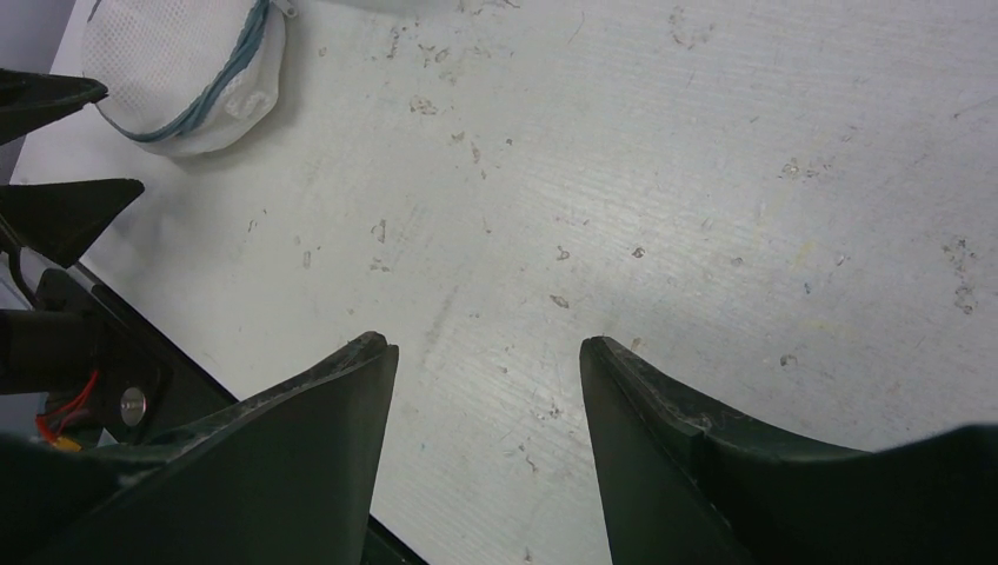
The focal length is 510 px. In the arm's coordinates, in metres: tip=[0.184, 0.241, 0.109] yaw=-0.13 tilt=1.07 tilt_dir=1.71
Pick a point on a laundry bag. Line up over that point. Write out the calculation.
Laundry bag: at (177, 82)
Where the gripper would land: (587, 346)
Gap right in the image: about -0.271 m
Gap up in the image: about 0.181 m
Image right, in the arm's axes = (cos(yaw), sin(yaw)) = (cos(-0.13), sin(-0.13)) = (0.992, -0.130)
Image up, in the arm's axes = (-sin(yaw), cos(yaw)) = (0.130, 0.992)
Move = gap right * image right + gap up * image up = -0.271 * (0.992, -0.130) + 0.181 * (0.130, 0.992) = (-0.245, 0.215) m
Goal = tip + move = (0.184, 0.241) + (-0.245, 0.215) = (-0.061, 0.456) m
Length of the move = sqrt((-0.245)^2 + 0.215^2) = 0.326 m
Lined up before moving (within 0.02 m)? 0.326 >= 0.02, so no
